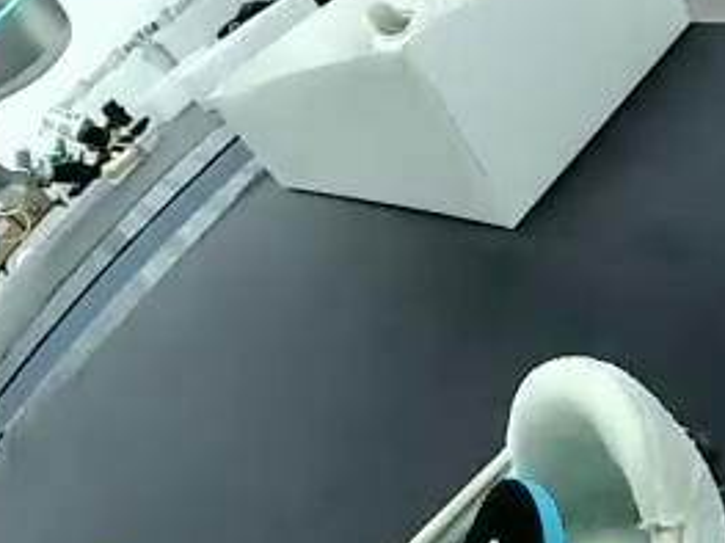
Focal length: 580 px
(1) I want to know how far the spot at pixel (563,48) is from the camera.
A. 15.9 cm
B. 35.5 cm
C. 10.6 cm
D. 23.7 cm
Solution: B
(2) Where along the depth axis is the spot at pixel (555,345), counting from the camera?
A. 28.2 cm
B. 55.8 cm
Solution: A
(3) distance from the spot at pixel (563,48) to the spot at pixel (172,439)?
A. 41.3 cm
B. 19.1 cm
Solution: A
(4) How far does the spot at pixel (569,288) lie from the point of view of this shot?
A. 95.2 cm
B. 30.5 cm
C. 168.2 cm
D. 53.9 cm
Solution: B
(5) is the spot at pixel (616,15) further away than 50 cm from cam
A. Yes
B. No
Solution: B
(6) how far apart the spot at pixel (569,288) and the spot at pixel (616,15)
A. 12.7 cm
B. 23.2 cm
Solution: B
